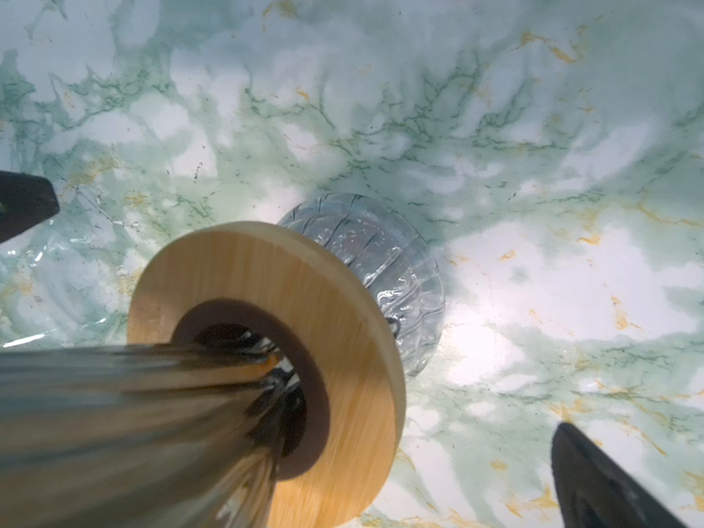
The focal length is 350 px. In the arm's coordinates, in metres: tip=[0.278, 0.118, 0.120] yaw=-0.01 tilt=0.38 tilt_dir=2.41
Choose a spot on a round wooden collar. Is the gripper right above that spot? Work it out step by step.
Round wooden collar: pixel (356, 329)
Going straight down, the gripper lands at: (388, 431)
Error right in the picture ≈ -0.008 m
Error up in the picture ≈ 0.028 m
Picture right, in the arm's axes = (cos(yaw), sin(yaw)) = (cos(-0.01), sin(-0.01)) = (1.000, -0.010)
Picture up, in the arm's axes = (-sin(yaw), cos(yaw)) = (0.010, 1.000)
Move = error right × picture right + error up × picture up = -0.008 × (1.000, -0.010) + 0.028 × (0.010, 1.000) = (-0.008, 0.028) m
Target = tip + move = (0.278, 0.118) + (-0.008, 0.028) = (0.270, 0.146) m
Distance to move = √((-0.008)² + 0.028²) = 0.029 m
Lined up (within 0.02 m)? 0.029 ≥ 0.02, so no
